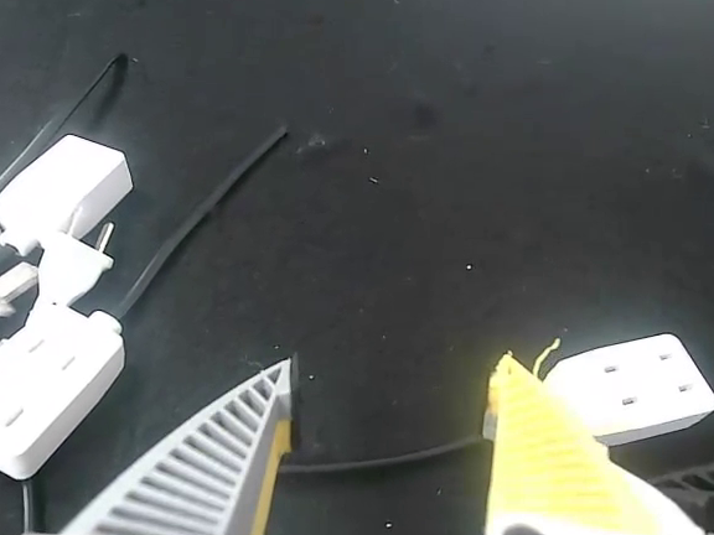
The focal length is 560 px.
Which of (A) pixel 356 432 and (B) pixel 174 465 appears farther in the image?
(A) pixel 356 432

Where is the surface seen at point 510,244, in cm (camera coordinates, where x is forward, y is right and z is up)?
(24.7, 6.7, 1.0)

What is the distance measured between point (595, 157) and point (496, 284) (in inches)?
4.05

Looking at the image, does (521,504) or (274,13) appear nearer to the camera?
(521,504)

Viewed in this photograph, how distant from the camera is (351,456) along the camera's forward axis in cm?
18.6

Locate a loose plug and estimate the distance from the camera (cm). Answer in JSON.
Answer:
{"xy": [72, 269], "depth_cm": 20.4}

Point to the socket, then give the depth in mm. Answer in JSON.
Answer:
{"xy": [632, 389], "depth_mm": 187}

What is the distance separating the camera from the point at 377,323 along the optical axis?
21.7 centimetres

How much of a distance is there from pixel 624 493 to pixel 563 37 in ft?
1.099

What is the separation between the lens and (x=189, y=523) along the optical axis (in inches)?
3.09

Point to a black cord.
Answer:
(379,462)

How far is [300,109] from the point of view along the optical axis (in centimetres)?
29.1

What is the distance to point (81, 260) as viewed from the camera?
8.11 inches

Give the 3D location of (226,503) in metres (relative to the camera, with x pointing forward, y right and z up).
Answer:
(0.083, -0.019, -0.035)

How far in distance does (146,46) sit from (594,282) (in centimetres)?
26.1

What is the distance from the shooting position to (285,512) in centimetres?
17.4

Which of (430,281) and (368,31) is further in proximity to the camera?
(368,31)

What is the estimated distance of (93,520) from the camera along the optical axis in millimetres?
78

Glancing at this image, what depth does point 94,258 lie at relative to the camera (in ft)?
0.686

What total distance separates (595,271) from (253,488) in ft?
0.637
